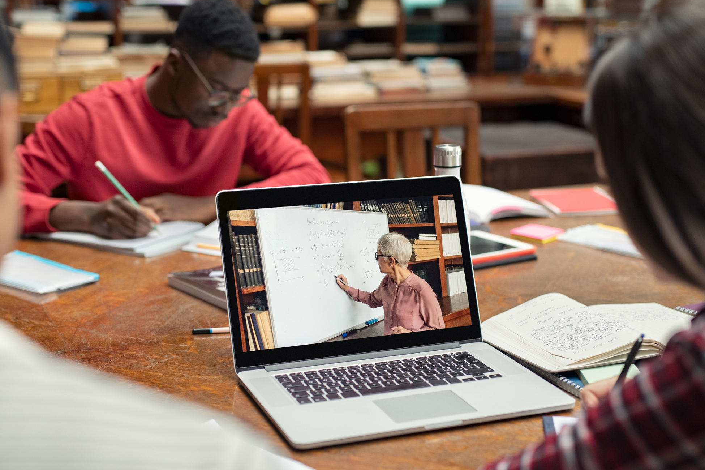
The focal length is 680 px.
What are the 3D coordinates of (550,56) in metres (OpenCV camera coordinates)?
(1.13, -1.02, 3.89)

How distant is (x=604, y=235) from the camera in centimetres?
149

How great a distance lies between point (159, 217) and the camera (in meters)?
1.58

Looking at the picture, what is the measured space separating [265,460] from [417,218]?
553 mm

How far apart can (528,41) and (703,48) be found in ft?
16.9

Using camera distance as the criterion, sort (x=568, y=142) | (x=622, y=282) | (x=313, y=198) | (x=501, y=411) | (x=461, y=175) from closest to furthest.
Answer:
1. (x=501, y=411)
2. (x=313, y=198)
3. (x=622, y=282)
4. (x=461, y=175)
5. (x=568, y=142)

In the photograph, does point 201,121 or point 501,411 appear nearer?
point 501,411

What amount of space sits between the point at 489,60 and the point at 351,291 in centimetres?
477

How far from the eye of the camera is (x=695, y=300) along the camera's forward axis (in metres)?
1.12

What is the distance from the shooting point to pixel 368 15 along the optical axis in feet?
15.7

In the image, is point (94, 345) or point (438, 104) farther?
point (438, 104)

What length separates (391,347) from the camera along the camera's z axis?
2.93 feet

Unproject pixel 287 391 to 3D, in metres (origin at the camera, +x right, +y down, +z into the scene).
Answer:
(-0.08, 0.18, 0.80)

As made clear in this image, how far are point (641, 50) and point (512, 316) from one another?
604mm

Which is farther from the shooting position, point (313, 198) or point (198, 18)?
point (198, 18)

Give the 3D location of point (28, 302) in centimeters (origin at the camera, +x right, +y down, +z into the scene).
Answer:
(-55, 11, 115)

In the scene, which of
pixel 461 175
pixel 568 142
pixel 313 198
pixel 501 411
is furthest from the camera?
pixel 568 142

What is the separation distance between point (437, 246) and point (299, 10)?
389cm

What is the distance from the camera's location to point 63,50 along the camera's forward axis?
3.41 m

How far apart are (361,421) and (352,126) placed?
127cm

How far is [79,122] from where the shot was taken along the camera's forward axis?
1.75 m

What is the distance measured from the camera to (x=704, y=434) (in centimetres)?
41

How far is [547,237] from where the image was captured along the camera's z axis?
147cm
